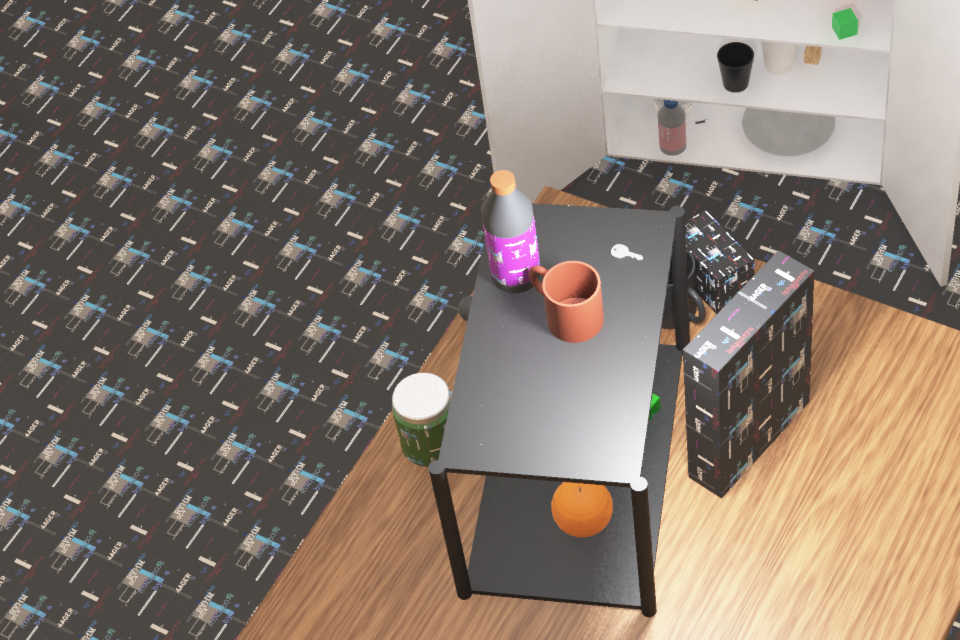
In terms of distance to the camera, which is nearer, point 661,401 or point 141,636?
point 661,401

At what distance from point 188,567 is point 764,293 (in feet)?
5.453

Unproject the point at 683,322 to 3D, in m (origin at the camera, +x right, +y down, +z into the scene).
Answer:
(0.286, 0.004, 2.878)

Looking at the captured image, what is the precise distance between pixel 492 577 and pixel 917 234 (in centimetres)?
175.1

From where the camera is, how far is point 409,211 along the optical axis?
4.396 m

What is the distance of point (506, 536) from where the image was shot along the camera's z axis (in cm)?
277.6

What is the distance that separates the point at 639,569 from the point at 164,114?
93.67 inches

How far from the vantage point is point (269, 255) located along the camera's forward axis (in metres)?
4.362

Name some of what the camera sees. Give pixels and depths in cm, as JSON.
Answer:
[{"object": "jar", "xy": [421, 416], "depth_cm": 277.7}, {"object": "bottle", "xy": [509, 234], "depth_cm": 255.5}]

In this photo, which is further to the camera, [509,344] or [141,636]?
[141,636]

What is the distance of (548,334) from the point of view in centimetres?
260.3

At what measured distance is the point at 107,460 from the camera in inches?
160.67

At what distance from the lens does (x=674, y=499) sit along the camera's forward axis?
2795mm

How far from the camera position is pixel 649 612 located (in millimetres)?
2679

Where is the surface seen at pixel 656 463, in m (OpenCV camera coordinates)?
(0.243, 0.198, 2.822)

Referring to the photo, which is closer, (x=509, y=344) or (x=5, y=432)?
(x=509, y=344)

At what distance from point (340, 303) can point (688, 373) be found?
1744 millimetres

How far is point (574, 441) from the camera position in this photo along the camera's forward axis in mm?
2500
